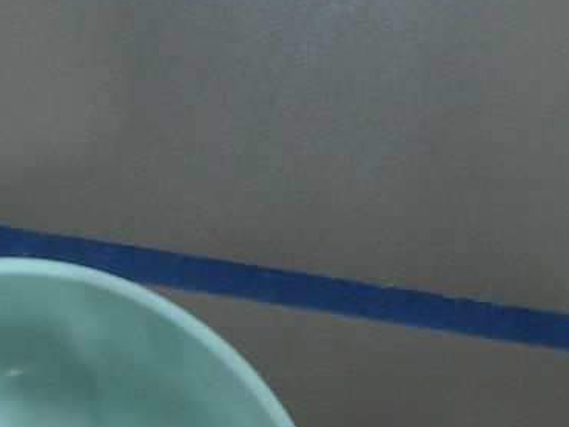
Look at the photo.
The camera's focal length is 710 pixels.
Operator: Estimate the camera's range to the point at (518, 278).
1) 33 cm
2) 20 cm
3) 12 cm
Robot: 2) 20 cm
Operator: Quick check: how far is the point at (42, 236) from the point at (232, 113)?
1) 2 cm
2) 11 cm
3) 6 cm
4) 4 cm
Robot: 3) 6 cm
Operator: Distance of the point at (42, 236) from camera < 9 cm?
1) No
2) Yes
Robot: 1) No
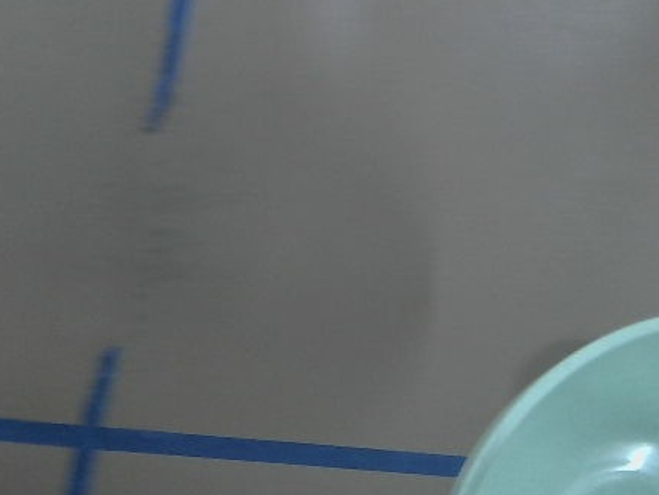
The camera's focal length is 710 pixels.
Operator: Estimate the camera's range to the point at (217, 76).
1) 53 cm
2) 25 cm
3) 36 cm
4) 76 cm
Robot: 3) 36 cm
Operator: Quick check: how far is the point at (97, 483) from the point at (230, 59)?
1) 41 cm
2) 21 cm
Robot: 2) 21 cm
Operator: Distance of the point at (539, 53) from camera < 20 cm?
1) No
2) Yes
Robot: 1) No
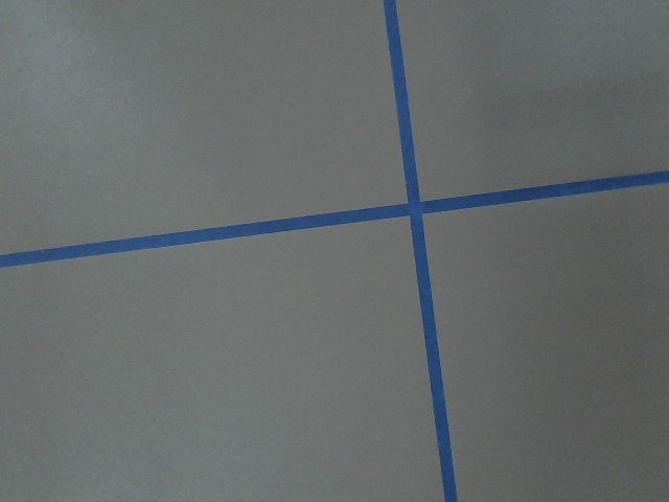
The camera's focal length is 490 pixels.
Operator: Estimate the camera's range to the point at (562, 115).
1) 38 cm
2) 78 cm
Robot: 1) 38 cm
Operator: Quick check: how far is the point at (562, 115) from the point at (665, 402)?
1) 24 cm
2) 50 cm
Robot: 1) 24 cm
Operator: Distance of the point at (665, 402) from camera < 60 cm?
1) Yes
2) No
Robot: 1) Yes
